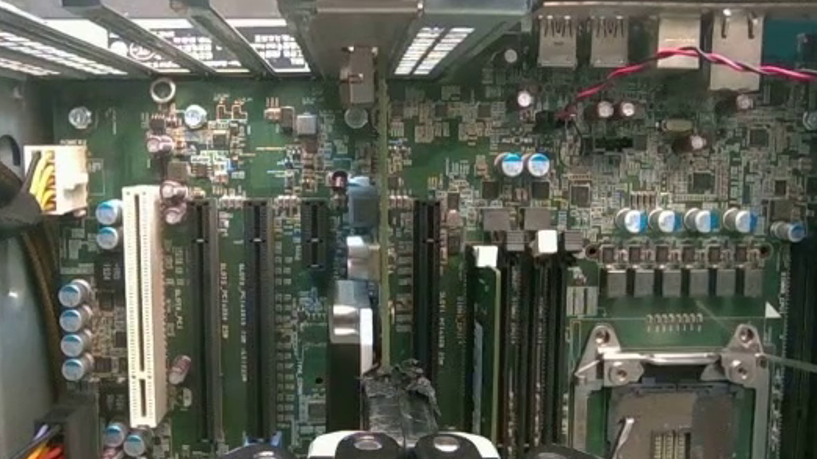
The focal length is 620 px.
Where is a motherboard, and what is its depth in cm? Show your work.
Pixel: (573, 260)
Edges: (61, 260), (785, 282)
Apparent size = sqrt((785 - 61)^2 + (282 - 260)^2) = 724 px
Real size: about 27.3 cm
Depth = focal length * real size / apparent size = 620 * 27.3 / 724 = 23.4 cm
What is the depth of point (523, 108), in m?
0.224
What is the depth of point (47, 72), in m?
0.200
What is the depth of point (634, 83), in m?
0.222
